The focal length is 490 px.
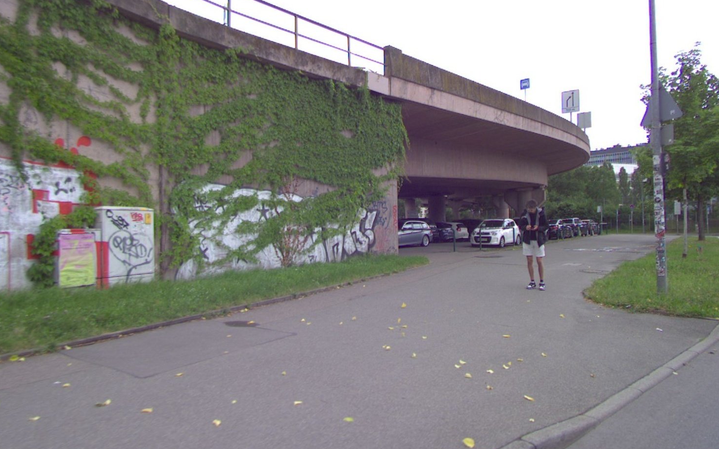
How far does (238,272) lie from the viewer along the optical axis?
1029 centimetres

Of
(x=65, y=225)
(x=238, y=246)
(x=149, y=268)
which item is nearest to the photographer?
(x=65, y=225)

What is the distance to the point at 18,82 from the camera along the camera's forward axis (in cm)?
747

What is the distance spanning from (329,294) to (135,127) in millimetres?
4999

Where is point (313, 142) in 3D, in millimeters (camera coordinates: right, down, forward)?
(-1348, -2272, 13940)

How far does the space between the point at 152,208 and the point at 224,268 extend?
8.12 ft

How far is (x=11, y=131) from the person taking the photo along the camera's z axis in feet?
24.0

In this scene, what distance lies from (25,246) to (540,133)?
28.4m

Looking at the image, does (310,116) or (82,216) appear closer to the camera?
(82,216)

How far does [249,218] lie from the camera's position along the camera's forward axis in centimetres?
1216

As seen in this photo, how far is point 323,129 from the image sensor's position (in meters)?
14.4

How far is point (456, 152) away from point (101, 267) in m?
23.5

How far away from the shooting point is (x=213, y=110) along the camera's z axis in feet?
36.7

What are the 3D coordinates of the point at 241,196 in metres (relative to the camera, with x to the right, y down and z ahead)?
(-2.93, -0.67, 11.88)

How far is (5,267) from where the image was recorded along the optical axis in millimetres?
7310

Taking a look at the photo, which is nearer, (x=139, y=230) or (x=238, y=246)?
(x=139, y=230)

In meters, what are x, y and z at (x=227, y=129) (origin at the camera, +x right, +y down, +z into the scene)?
(-3.17, -2.20, 11.54)

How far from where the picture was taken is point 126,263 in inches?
351

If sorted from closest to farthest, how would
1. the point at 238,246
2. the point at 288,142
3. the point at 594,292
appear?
the point at 594,292 → the point at 238,246 → the point at 288,142

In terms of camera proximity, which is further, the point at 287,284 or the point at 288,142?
the point at 288,142

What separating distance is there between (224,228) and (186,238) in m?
1.13

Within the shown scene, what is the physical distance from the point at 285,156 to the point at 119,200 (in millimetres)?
5014

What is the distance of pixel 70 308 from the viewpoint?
20.6ft
